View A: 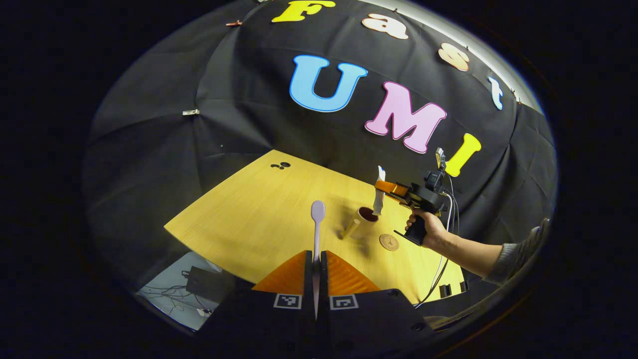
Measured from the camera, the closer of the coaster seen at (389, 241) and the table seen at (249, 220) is the table.
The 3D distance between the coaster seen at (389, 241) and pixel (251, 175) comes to 63.1 cm.
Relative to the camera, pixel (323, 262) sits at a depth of 11.6 cm.
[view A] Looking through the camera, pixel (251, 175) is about 63.2 cm away.
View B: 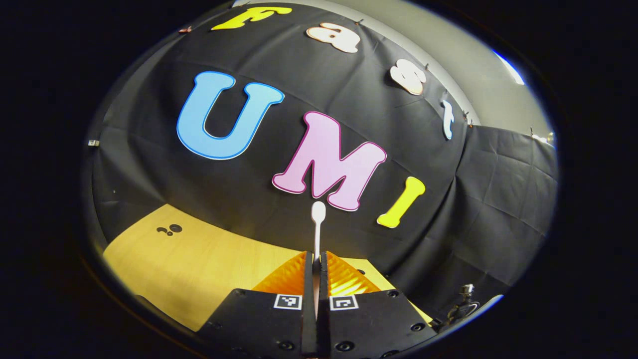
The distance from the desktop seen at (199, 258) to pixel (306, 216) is 44.1 cm.
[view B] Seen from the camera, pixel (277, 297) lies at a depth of 5.6 cm.
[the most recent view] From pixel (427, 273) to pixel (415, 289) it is 14.9 cm.
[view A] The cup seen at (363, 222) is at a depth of 46.6 cm.
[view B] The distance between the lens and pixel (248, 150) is 46.3 cm.
